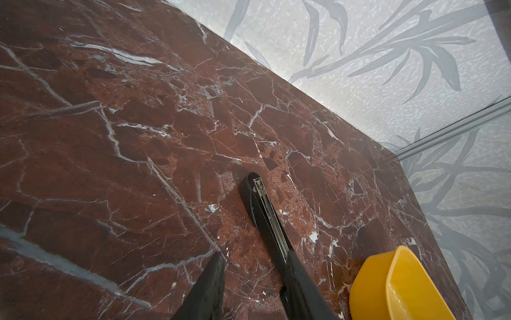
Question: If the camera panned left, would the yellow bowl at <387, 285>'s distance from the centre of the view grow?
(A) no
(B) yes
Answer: B

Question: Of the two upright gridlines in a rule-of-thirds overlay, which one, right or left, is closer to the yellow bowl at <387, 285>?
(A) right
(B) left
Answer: A

